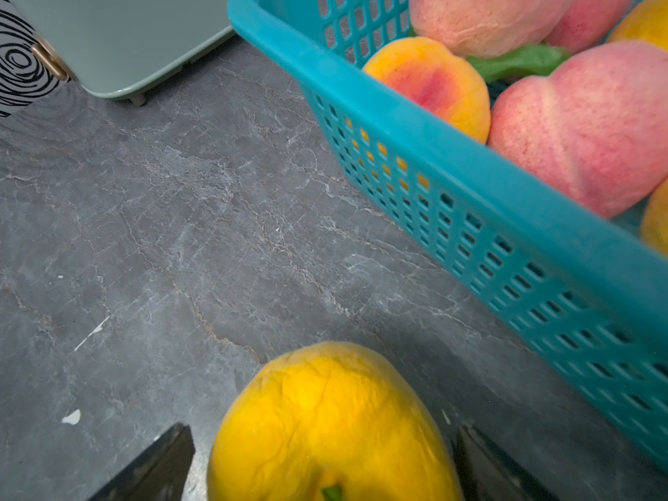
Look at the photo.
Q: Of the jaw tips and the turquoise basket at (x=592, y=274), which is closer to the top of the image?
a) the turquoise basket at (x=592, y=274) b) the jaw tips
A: a
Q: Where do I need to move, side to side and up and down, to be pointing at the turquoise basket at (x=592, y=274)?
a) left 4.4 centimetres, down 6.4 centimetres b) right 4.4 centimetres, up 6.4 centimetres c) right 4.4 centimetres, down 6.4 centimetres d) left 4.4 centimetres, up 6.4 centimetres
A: b
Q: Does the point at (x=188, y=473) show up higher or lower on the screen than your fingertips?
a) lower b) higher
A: a
